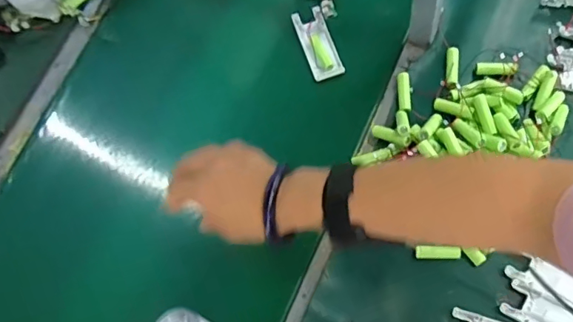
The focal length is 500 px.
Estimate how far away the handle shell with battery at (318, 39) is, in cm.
65.2
